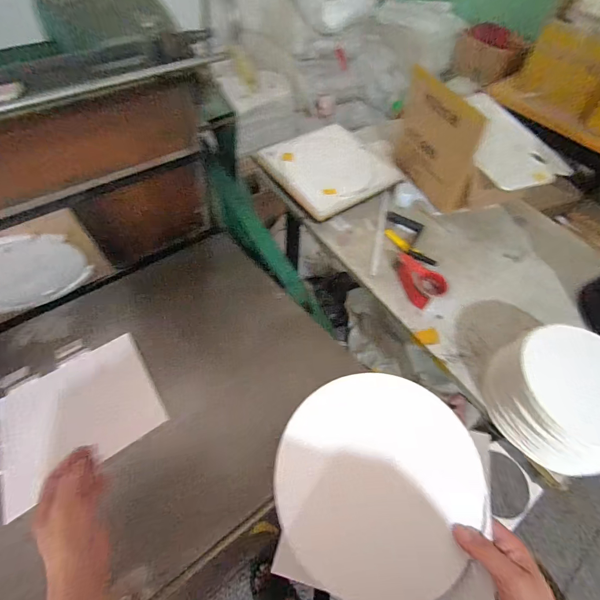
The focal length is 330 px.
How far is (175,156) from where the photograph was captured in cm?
82.9

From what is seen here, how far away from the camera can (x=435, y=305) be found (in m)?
0.84

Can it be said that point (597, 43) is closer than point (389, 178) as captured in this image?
No

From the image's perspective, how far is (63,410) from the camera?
63.5cm

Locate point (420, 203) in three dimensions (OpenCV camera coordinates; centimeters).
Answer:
(39.4, -31.4, 107.0)

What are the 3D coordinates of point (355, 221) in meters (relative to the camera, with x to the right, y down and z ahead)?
(0.178, -0.246, 1.036)

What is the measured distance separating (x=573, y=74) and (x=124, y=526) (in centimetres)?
230.0

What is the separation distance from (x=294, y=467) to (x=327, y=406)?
82 mm

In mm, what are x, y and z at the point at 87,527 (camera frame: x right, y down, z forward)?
(-230, 248, 371)

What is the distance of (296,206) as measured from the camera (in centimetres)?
106.7

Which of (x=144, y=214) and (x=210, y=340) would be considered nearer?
(x=210, y=340)

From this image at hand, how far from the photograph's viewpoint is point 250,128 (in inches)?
67.65

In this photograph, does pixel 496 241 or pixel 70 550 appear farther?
pixel 496 241

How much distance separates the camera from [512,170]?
0.91 meters

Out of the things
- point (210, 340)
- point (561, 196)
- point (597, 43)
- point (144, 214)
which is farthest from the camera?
point (561, 196)

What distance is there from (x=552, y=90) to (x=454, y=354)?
171.4cm

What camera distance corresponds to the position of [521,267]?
986mm

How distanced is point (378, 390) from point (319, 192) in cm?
70.6

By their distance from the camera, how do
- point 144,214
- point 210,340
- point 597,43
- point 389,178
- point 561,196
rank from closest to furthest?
point 210,340 < point 144,214 < point 389,178 < point 597,43 < point 561,196

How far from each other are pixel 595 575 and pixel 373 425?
5.121 feet

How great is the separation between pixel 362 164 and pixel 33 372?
1.05 metres

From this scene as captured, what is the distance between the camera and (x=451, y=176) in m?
0.96

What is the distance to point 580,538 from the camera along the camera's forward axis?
1212mm
